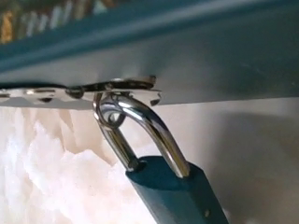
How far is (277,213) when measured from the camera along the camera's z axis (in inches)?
3.83

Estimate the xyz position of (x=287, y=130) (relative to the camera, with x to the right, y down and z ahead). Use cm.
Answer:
(3.7, 0.5, 9.6)

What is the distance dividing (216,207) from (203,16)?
61 millimetres

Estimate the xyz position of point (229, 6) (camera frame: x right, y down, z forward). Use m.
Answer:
(0.009, -0.012, 0.042)

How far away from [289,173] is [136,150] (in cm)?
6.1

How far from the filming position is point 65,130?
173 millimetres

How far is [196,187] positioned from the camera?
88 millimetres

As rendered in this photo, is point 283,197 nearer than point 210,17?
No

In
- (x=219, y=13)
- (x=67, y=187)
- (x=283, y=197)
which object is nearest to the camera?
(x=219, y=13)

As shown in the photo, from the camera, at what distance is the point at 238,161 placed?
10.7 centimetres

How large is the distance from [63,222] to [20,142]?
0.055 m

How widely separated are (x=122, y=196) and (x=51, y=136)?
57mm

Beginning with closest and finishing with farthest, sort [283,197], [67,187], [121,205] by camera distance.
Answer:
[283,197] < [121,205] < [67,187]

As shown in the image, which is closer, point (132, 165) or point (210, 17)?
point (210, 17)

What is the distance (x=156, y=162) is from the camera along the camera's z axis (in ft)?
0.324

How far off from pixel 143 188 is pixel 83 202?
0.075 meters

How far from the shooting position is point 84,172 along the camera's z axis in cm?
16.1

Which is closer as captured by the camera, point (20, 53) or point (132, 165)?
point (20, 53)

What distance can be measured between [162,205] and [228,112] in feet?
0.119

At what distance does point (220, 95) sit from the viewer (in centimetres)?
10.4

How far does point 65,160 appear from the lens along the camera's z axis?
172 millimetres

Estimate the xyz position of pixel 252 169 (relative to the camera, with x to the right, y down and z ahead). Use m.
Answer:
(0.030, 0.017, 0.104)

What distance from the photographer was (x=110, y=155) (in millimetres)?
149
